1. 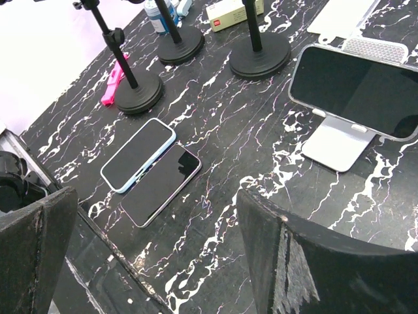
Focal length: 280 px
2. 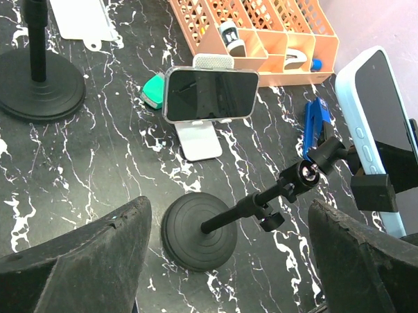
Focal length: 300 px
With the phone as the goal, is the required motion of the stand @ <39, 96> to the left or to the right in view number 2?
right
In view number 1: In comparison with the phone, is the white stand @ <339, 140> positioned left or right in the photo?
right
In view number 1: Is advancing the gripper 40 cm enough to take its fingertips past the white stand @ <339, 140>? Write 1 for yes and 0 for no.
1
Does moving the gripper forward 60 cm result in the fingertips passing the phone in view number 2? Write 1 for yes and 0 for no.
1
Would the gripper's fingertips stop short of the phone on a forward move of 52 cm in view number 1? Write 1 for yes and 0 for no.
0
